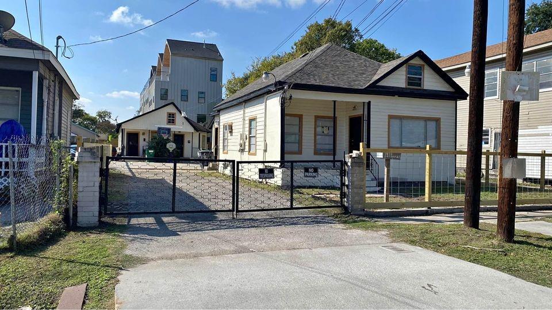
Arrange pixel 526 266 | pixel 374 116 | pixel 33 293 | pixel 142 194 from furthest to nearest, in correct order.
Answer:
pixel 374 116 > pixel 142 194 > pixel 526 266 > pixel 33 293

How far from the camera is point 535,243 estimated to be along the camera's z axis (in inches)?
258

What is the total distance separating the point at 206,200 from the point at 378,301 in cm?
691

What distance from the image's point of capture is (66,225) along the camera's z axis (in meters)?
6.65

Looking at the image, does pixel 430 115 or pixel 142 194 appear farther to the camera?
pixel 430 115

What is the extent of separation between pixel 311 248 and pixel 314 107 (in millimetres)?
10209

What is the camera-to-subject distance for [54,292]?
157 inches

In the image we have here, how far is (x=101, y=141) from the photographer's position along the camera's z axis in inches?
1799

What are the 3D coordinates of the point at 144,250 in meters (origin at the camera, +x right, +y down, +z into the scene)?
(-1.88, 1.36, 5.66)

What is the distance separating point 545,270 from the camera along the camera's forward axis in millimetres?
5129

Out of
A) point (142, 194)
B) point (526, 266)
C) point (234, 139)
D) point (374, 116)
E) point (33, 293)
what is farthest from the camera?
point (234, 139)

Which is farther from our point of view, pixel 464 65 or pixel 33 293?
pixel 464 65

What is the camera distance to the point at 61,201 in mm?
6887

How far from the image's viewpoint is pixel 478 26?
743 centimetres

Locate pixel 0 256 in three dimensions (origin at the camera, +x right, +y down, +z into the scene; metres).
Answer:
(-3.45, 1.28, 4.95)

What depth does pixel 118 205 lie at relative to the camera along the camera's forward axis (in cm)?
895

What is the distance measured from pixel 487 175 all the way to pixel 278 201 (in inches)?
324

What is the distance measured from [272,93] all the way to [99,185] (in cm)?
827

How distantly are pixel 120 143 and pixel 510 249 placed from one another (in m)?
38.6

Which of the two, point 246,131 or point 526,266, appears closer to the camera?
point 526,266

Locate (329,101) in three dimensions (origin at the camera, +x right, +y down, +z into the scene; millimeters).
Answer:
(2117, -2117, 15570)

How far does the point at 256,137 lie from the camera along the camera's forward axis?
1572 centimetres

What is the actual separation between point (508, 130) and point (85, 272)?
654 centimetres
